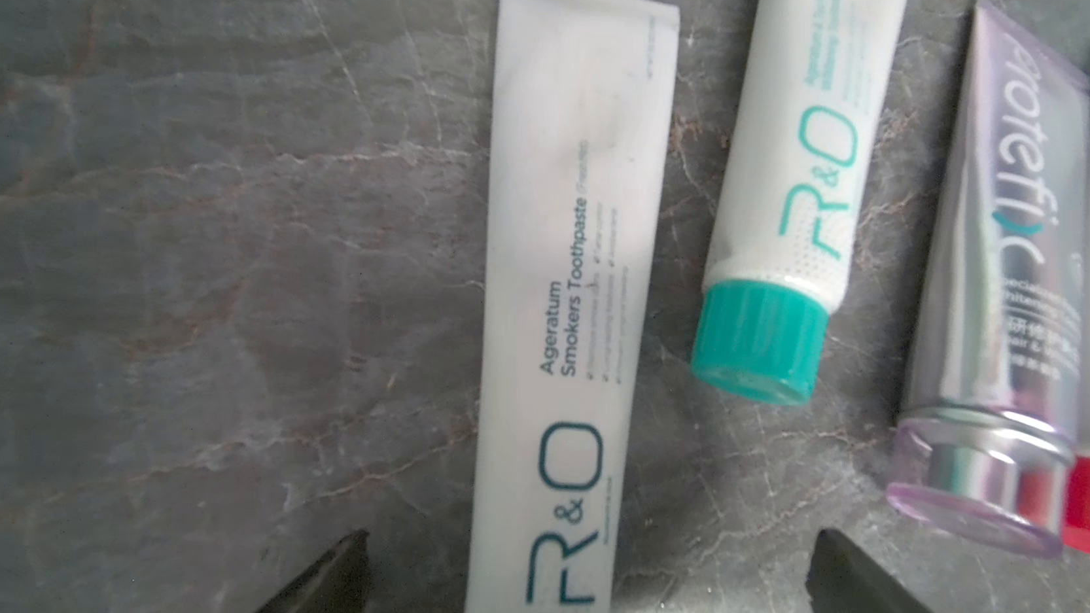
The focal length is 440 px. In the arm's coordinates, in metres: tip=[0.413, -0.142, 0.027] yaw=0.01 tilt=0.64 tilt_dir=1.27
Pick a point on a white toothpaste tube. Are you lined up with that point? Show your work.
White toothpaste tube: at (586, 42)
Spot straight below the gripper: (583, 569)
Offset right in the image ≈ 0.001 m
Offset up in the image ≈ 0.116 m
Image right, in the arm's axes = (cos(yaw), sin(yaw)) = (cos(0.01), sin(0.01)) = (1.000, 0.010)
Image up, in the arm's axes = (-sin(yaw), cos(yaw)) = (-0.010, 1.000)
Move = offset right × image right + offset up × image up = 0.001 × (1.000, 0.010) + 0.116 × (-0.010, 1.000) = (0.000, 0.116) m
Target = tip + move = (0.413, -0.142) + (0.000, 0.116) = (0.413, -0.026) m
Distance to move = √(0.000² + 0.116²) = 0.116 m
Lined up (within 0.02 m)? 0.116 ≥ 0.02, so no
